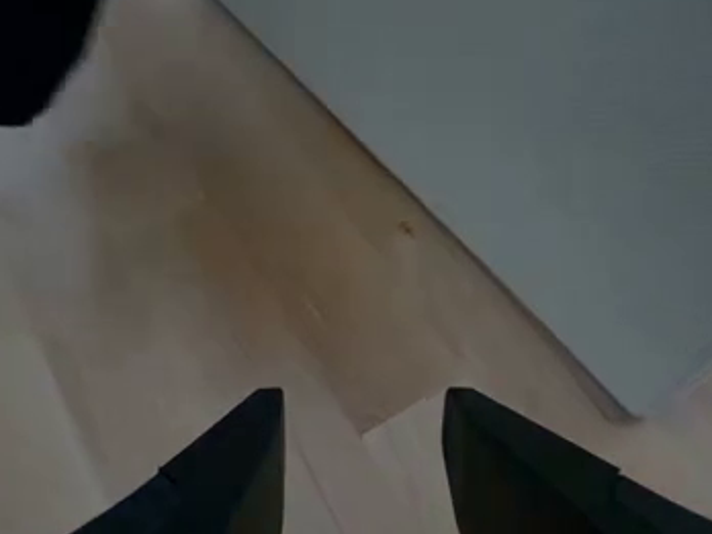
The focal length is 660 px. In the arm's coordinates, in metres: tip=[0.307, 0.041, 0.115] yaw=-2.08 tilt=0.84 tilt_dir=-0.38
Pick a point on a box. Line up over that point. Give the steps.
Box: at (623, 113)
Going straight down, the gripper lands at: (390, 529)
Gap right in the image ≈ 0.066 m
Gap up in the image ≈ 0.085 m
Image right, in the arm's axes = (cos(yaw), sin(yaw)) = (cos(-2.08), sin(-2.08)) = (-0.487, -0.873)
Image up, in the arm's axes = (-sin(yaw), cos(yaw)) = (0.873, -0.487)
Move = gap right × image right + gap up × image up = 0.066 × (-0.487, -0.873) + 0.085 × (0.873, -0.487) = (0.042, -0.099) m
New position = tip + move = (0.307, 0.041) + (0.042, -0.099) = (0.349, -0.058) m
Length of the move = √(0.042² + (-0.099)²) = 0.108 m
Lined up already (within 0.02 m)? 0.108 ≥ 0.02, so no
